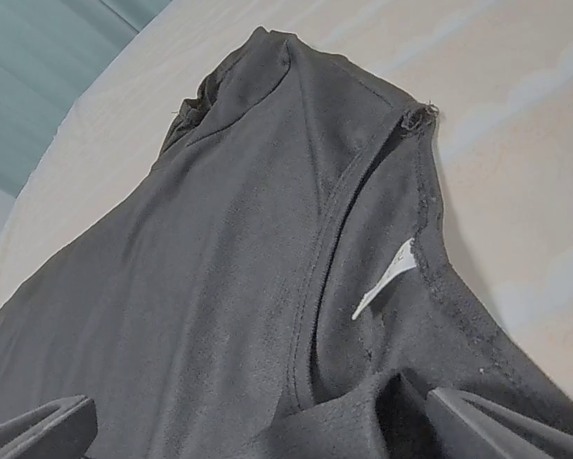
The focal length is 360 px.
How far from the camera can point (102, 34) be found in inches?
55.18

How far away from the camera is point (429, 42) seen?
19.1 cm

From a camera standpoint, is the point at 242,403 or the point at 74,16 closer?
the point at 242,403

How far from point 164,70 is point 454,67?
50.6 cm

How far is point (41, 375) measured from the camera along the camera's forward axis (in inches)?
10.98

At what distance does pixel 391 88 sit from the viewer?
0.18 m

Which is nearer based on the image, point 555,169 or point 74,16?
point 555,169

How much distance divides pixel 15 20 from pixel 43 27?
15.0 cm

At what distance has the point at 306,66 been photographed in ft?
0.71

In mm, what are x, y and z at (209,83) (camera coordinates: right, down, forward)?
(-73, -142, 332)

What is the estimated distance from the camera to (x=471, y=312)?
106 mm

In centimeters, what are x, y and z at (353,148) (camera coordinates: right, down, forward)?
(3.4, -4.0, 17.9)

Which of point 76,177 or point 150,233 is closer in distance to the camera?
point 150,233

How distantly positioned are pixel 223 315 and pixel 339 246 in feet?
0.23

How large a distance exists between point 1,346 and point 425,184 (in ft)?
1.78

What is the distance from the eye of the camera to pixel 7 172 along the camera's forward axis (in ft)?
6.44

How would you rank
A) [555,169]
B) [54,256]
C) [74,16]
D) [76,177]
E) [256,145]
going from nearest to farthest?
[555,169]
[256,145]
[54,256]
[76,177]
[74,16]

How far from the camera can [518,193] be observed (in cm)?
12.5

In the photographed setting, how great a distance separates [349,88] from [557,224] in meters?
0.13

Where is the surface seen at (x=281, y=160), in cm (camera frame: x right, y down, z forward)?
(-0.3, -4.0, 21.3)

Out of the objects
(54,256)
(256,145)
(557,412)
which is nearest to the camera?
(557,412)

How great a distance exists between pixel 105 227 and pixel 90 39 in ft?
5.14

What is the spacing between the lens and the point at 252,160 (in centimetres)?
23.3
